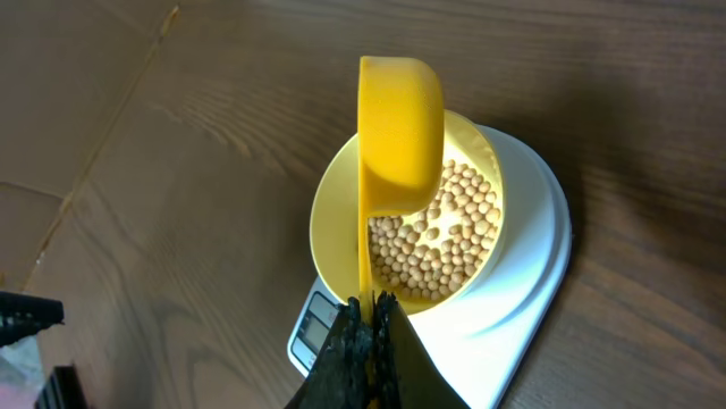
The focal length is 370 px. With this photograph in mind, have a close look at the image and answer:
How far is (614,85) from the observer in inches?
9.28

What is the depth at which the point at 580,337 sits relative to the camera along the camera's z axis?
0.665 feet

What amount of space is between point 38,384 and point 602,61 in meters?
1.181

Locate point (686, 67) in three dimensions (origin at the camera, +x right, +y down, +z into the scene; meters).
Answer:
(0.194, -0.080, 0.217)

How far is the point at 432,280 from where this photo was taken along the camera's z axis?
0.214m

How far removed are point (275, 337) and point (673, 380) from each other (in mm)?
275

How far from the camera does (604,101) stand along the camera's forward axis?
0.775 ft

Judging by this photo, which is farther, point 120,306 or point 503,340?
point 120,306

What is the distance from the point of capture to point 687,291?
0.184m

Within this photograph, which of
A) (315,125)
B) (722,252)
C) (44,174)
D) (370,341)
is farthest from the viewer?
(44,174)

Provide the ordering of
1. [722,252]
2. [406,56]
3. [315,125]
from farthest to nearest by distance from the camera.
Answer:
1. [315,125]
2. [406,56]
3. [722,252]

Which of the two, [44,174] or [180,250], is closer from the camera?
[180,250]

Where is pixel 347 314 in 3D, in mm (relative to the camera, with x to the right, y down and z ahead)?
(-3, 28, 92)

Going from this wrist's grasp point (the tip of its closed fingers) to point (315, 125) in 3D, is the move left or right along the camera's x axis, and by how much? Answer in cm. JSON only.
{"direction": "left", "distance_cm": 4.6}

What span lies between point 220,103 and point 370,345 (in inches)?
20.51

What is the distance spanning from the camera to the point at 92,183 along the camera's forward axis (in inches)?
28.22

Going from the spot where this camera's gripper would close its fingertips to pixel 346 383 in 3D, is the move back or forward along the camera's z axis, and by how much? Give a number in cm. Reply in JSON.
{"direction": "back", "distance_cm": 3.0}

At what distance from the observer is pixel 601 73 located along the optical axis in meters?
0.243

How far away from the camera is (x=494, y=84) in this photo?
0.286 metres

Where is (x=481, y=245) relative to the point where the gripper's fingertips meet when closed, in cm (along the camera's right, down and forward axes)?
(6.8, -1.1, 11.0)

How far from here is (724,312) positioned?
0.574 ft

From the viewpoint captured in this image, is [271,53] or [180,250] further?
[271,53]

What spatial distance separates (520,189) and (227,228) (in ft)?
1.062

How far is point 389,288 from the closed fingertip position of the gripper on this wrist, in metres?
0.134

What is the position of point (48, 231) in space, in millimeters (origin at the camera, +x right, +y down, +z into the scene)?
(-647, 60, 757)

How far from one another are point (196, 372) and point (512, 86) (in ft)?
1.293

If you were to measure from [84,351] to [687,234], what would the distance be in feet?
2.228
